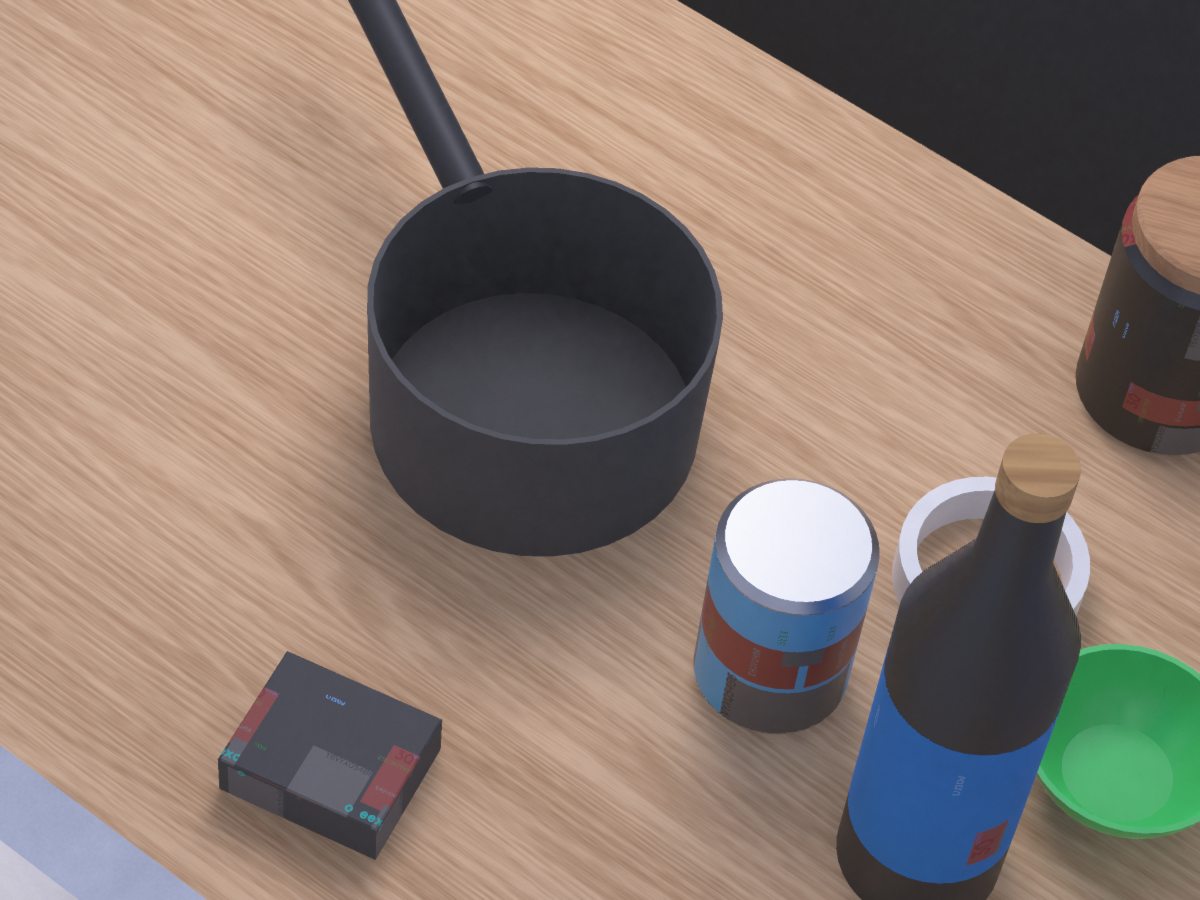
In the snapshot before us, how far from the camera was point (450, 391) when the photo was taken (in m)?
1.53

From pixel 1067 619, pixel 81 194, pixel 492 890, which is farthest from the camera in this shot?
pixel 81 194

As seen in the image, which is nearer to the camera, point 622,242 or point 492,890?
point 492,890

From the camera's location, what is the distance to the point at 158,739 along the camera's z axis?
1407 mm

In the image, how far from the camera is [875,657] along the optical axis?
1.46 m

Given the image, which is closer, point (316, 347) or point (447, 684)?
point (447, 684)

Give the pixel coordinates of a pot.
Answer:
(531, 340)

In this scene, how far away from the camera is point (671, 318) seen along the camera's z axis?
1536 millimetres

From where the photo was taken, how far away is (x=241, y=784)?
1380mm

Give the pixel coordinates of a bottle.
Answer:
(967, 696)

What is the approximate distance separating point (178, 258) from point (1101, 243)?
2.196 ft

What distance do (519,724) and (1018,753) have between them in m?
0.27

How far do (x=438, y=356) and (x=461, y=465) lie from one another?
0.13m

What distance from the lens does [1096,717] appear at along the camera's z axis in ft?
4.73

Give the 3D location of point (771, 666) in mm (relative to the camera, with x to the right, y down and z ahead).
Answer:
(78, 98, 1382)

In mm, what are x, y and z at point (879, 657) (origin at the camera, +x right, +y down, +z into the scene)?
(134, 99, 1462)

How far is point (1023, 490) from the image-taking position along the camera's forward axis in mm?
1151

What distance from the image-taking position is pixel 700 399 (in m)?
1.46

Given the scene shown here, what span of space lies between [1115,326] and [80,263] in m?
0.53
